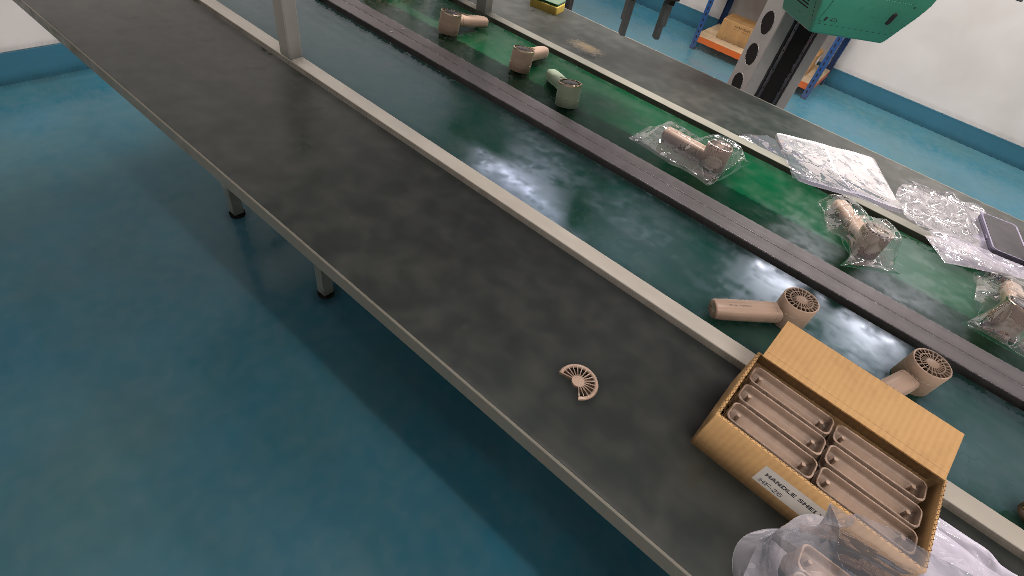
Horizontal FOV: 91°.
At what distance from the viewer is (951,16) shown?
3.135 m

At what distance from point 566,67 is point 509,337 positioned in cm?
90.4

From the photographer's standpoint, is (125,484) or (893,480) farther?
(125,484)

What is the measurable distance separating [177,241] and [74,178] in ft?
1.667

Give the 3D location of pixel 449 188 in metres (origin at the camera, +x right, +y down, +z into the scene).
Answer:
(-0.108, -0.173, 0.882)

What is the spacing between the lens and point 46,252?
1.556 metres

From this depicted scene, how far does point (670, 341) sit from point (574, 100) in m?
0.643

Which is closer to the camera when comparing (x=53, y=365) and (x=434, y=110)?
(x=434, y=110)

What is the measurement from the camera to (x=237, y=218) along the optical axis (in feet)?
5.865

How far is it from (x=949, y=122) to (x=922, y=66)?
41.4cm

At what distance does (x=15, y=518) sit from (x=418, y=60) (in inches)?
52.26

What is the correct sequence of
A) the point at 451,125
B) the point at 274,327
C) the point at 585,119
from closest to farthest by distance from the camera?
1. the point at 451,125
2. the point at 585,119
3. the point at 274,327

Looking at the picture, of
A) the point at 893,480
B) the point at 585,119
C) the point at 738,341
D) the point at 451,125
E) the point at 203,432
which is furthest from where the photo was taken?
the point at 203,432

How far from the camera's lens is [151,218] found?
1723 millimetres

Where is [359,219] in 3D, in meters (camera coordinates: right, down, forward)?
(-0.237, -0.106, 0.790)

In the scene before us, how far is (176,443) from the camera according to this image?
1.241 meters

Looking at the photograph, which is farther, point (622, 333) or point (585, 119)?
point (585, 119)

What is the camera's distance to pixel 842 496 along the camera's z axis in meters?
0.551

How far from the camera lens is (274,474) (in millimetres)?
1231

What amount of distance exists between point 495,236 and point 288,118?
1.538ft

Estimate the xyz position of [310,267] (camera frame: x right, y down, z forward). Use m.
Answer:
(-0.671, -0.068, 1.695)

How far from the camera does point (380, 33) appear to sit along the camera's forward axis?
4.091ft

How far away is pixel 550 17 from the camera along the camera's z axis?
1.540 metres
